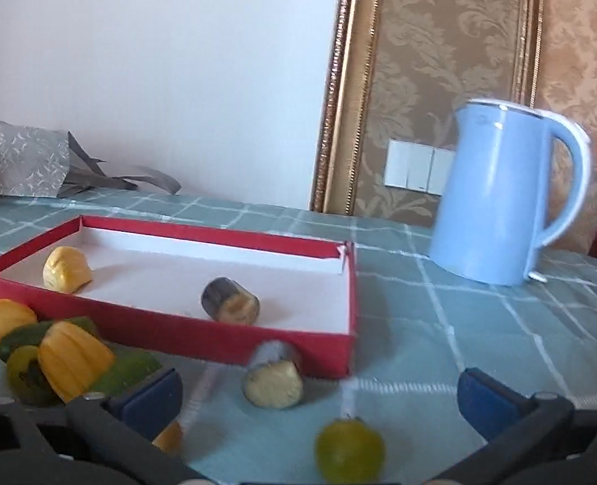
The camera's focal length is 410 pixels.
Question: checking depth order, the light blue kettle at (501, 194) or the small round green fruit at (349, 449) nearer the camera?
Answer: The small round green fruit

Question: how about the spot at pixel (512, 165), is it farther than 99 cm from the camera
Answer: No

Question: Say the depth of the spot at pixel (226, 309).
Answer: About 30.2 cm

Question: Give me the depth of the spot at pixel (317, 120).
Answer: About 86.6 cm

